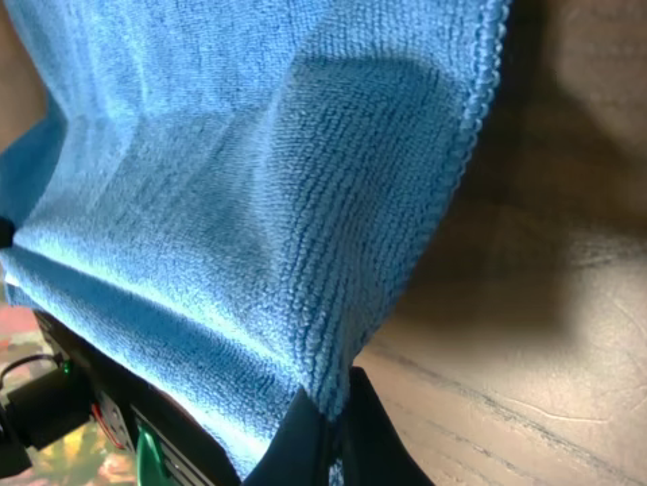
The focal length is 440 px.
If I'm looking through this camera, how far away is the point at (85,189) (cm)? 22.2 cm
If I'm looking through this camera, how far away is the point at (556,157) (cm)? 9.4 cm
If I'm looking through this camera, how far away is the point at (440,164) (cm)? 10.3 cm
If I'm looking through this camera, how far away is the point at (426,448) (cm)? 15.5 cm
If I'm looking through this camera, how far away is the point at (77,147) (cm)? 24.8 cm
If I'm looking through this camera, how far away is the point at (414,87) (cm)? 10.3 cm
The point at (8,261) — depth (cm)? 26.7 cm
